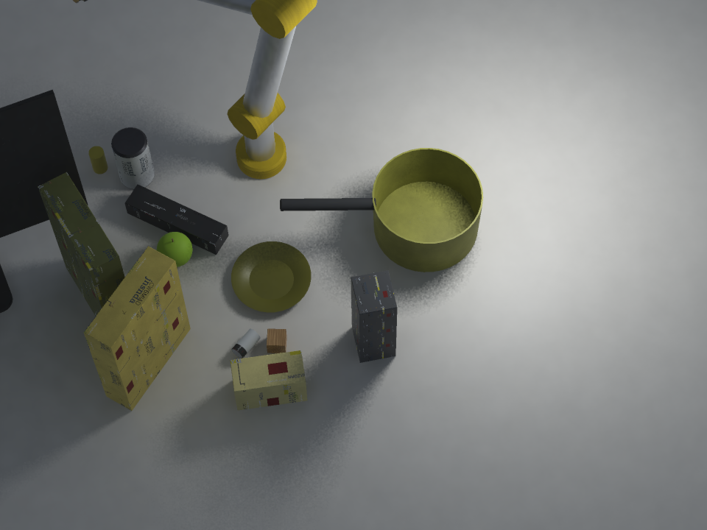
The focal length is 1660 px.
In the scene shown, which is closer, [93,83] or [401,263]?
[401,263]

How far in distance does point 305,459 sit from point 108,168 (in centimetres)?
70.2

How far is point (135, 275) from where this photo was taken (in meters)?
2.75

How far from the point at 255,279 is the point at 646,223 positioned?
0.73 m

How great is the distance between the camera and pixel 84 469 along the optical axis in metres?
2.87

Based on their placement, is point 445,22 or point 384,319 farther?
point 445,22

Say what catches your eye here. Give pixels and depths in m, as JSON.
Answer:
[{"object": "battery", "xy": [246, 343], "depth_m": 2.952}, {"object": "box", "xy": [82, 242], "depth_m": 2.739}]

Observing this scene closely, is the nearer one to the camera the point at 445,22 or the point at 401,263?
the point at 401,263

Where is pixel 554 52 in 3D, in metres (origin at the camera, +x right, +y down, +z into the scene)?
(0.395, -0.419, 3.268)

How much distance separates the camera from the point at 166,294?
279.8 cm

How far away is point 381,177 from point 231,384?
0.47 m

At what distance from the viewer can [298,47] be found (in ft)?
10.76

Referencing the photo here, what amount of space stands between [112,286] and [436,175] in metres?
0.67

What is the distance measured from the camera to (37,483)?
2859 mm

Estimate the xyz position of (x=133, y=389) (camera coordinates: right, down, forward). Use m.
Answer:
(-0.381, 0.216, 2.875)

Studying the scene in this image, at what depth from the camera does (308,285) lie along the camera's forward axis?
3014 millimetres

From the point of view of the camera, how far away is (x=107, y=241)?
2740 mm

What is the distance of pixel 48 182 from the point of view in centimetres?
279.3
